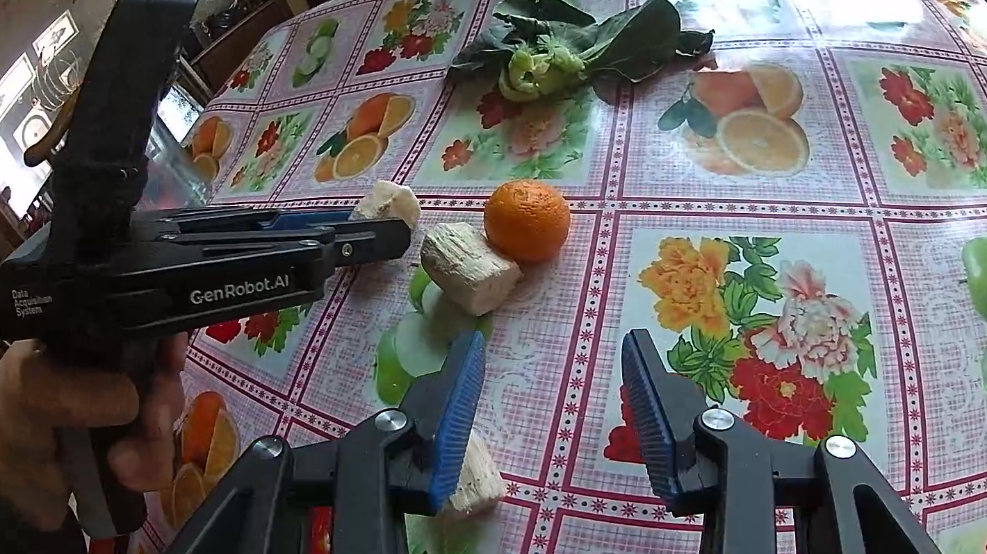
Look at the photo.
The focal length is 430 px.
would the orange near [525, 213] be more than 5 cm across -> No
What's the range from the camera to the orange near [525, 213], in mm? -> 164 mm
